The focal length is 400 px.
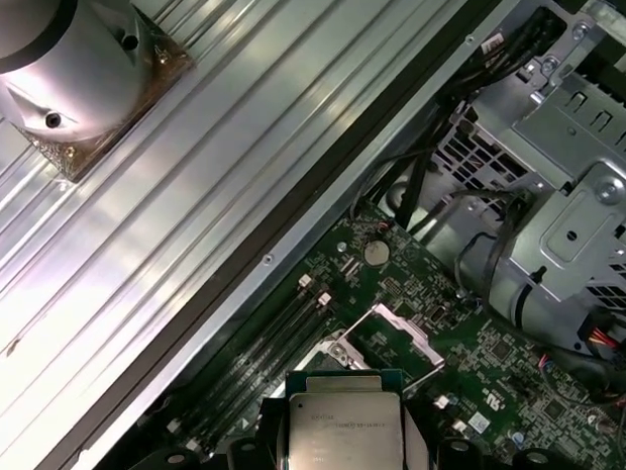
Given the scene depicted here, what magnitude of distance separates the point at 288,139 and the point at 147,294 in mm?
188

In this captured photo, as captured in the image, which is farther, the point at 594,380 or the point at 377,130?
the point at 594,380

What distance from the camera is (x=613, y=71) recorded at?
0.253 m

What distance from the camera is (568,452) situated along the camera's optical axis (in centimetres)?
29.5

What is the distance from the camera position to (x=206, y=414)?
30.9 cm

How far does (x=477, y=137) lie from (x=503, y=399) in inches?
7.83

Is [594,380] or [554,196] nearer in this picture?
[554,196]

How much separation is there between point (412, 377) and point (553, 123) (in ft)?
0.669

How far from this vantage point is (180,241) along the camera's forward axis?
36.0cm

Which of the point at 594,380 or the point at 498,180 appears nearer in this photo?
the point at 498,180

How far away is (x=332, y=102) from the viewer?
372 mm

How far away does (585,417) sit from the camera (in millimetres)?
298

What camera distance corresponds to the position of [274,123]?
371 millimetres

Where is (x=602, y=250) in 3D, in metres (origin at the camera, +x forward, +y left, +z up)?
(0.235, -0.173, -0.009)

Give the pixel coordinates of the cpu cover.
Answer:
[396,334]

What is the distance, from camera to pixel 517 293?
12.86 inches

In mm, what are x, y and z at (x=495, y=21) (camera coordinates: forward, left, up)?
(188, -86, 100)

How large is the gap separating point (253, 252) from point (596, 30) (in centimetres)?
19.7
